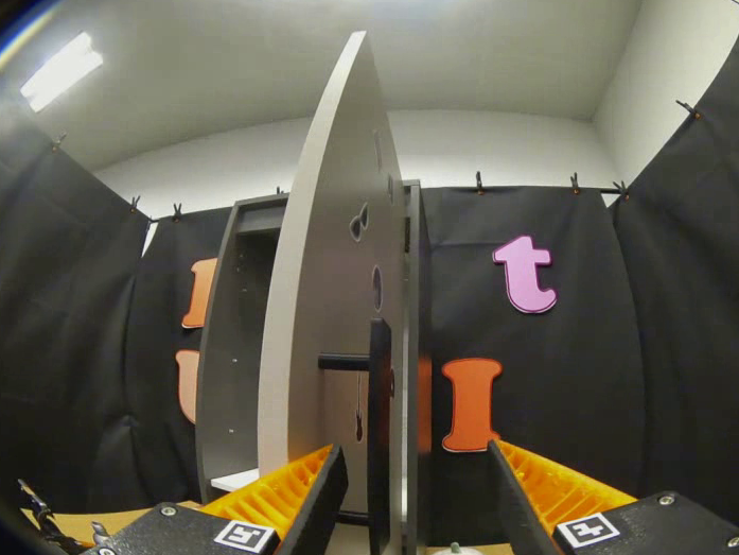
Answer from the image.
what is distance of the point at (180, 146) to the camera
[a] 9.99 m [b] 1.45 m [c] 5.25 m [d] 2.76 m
d
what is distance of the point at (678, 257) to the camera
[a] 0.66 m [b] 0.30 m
a
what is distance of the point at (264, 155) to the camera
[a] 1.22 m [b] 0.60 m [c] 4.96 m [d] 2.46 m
d
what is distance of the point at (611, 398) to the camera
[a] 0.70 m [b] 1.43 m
a
